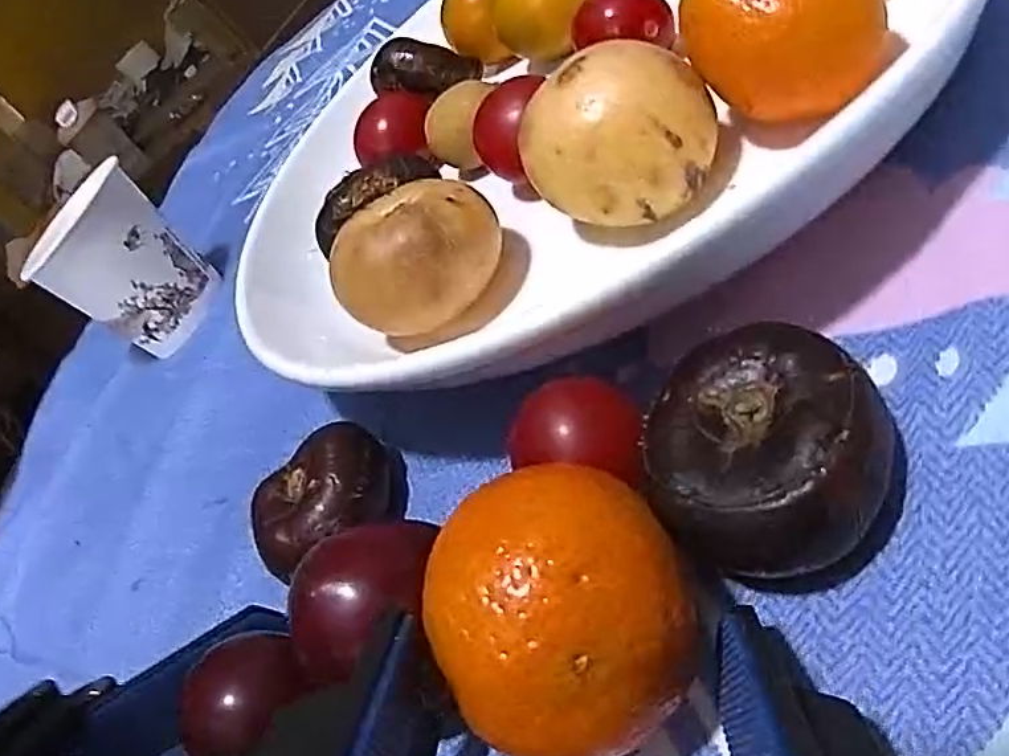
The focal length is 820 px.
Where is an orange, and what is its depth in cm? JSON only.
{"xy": [560, 616], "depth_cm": 10.4}
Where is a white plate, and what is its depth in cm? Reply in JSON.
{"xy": [597, 287], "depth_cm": 13.4}
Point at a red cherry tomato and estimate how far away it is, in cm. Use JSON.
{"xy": [575, 419], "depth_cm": 14.3}
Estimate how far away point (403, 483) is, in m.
0.199
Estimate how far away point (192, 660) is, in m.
0.164
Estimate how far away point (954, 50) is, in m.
0.130
